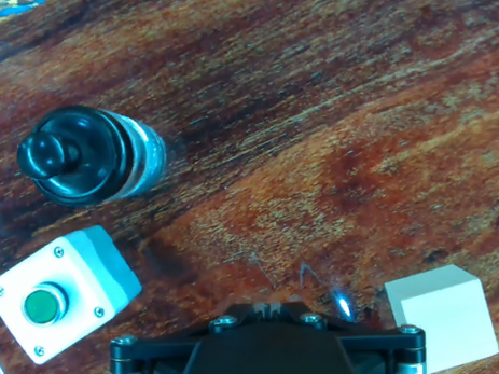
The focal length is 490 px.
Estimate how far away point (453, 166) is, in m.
0.413
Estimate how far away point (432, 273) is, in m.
0.408
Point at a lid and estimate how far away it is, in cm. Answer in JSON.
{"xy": [74, 152], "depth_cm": 28.8}
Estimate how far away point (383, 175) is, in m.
0.414
